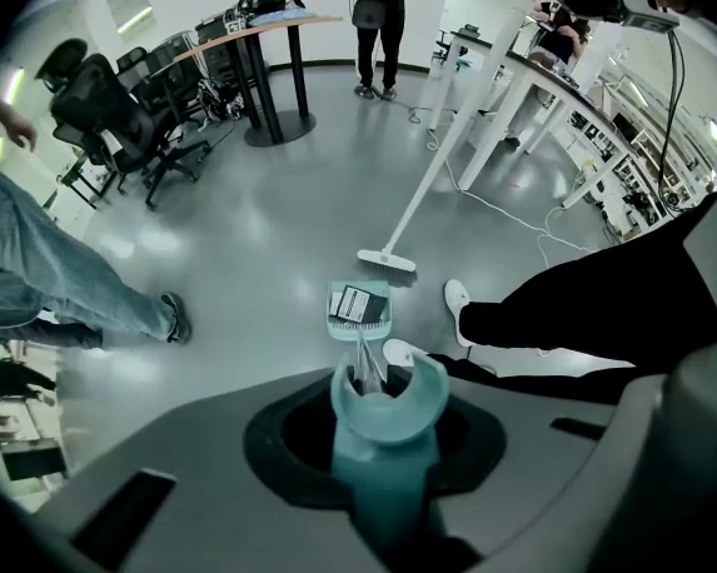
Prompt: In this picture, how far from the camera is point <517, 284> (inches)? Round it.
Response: approx. 32 in

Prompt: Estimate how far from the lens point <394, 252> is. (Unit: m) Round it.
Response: approx. 0.85 m

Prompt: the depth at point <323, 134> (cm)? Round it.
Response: approx. 111 cm

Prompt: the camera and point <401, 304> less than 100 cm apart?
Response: yes

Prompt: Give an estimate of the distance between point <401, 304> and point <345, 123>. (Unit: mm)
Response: approx. 1417 mm

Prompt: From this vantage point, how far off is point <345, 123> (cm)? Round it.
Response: approx. 116 cm

